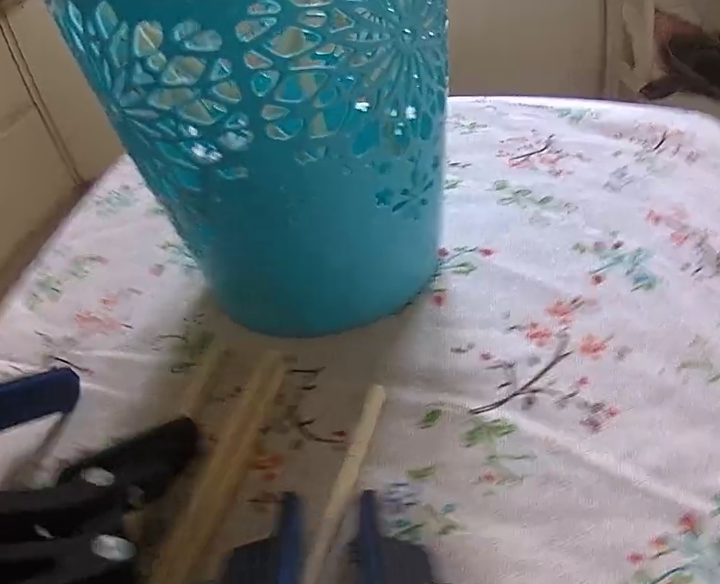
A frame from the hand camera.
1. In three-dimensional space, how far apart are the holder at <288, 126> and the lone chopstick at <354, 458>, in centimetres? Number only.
9.4
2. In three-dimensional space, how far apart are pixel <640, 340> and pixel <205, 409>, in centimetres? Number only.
15.6
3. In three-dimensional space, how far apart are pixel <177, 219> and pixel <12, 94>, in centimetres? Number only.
141.9
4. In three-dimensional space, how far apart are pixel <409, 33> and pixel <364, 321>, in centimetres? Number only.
10.1
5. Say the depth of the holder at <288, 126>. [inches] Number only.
4.6
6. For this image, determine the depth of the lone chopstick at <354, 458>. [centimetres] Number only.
13.4
